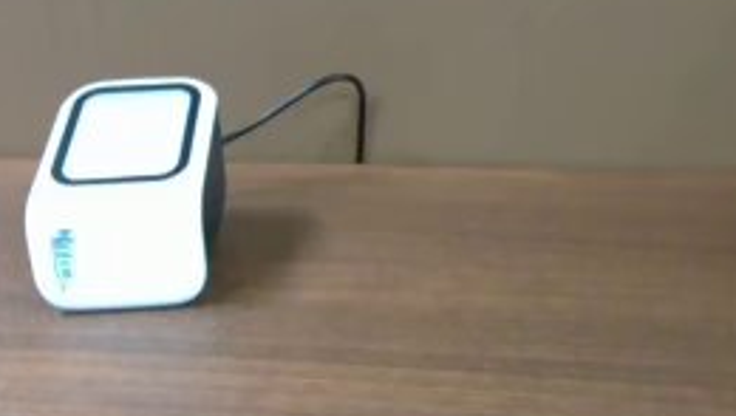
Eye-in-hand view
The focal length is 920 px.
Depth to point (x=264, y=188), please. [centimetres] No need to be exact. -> Around 63 cm.
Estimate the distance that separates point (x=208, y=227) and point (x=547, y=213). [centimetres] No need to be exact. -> Around 20 cm.
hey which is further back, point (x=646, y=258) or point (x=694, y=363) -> Point (x=646, y=258).
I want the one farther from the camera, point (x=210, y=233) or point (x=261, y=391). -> Point (x=210, y=233).
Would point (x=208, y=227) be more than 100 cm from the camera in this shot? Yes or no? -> No.
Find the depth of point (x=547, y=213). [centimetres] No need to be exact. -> Around 56 cm.
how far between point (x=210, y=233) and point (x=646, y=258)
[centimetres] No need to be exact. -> Around 24 cm.
